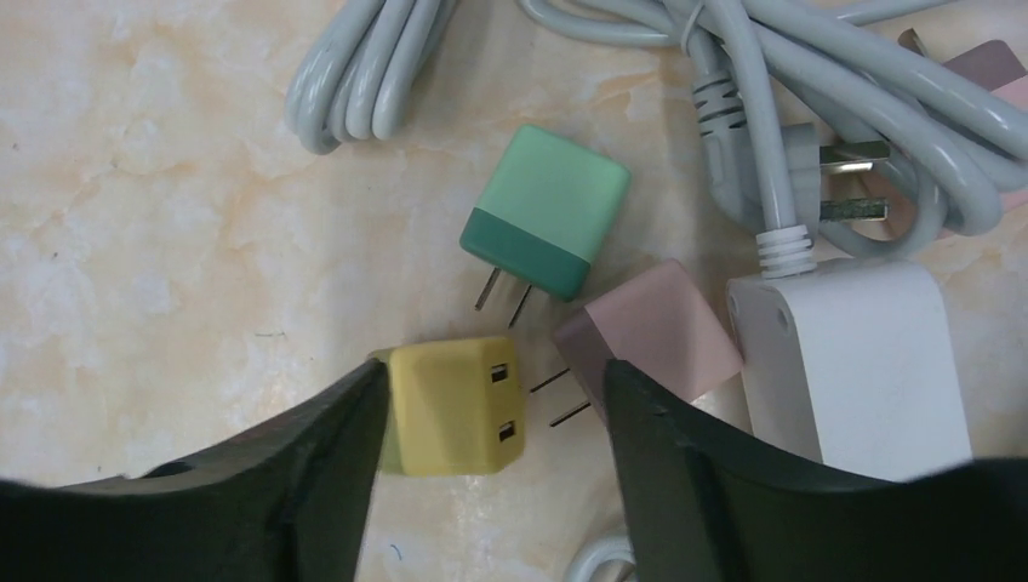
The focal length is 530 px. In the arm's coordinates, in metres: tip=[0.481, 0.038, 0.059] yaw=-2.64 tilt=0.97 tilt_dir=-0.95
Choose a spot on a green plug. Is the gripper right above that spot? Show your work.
Green plug: pixel (544, 212)
Spot straight below the gripper: (511, 364)
Error right in the image ≈ 0.012 m
Error up in the image ≈ 0.047 m
Image right, in the arm's axes = (cos(yaw), sin(yaw)) = (cos(-2.64), sin(-2.64)) = (-0.877, -0.481)
Image up, in the arm's axes = (-sin(yaw), cos(yaw)) = (0.481, -0.877)
Move = error right · image right + error up · image up = 0.012 · (-0.877, -0.481) + 0.047 · (0.481, -0.877) = (0.012, -0.047) m
Goal = tip + move = (0.481, 0.038) + (0.012, -0.047) = (0.493, -0.009) m
Length of the move = √(0.012² + (-0.047)²) = 0.049 m
Lined up (within 0.02 m)? 0.049 ≥ 0.02, so no
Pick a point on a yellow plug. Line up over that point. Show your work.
Yellow plug: pixel (455, 435)
Spot straight below the gripper: (511, 364)
Error right in the image ≈ -0.013 m
Error up in the image ≈ -0.020 m
Image right, in the arm's axes = (cos(yaw), sin(yaw)) = (cos(-2.64), sin(-2.64)) = (-0.877, -0.481)
Image up, in the arm's axes = (-sin(yaw), cos(yaw)) = (0.481, -0.877)
Move = error right · image right + error up · image up = -0.013 · (-0.877, -0.481) + (-0.020) · (0.481, -0.877) = (0.002, 0.024) m
Goal = tip + move = (0.481, 0.038) + (0.002, 0.024) = (0.483, 0.062) m
Length of the move = √(0.002² + 0.024²) = 0.024 m
Lined up to begin with (within 0.02 m)? 0.024 ≥ 0.02, so no
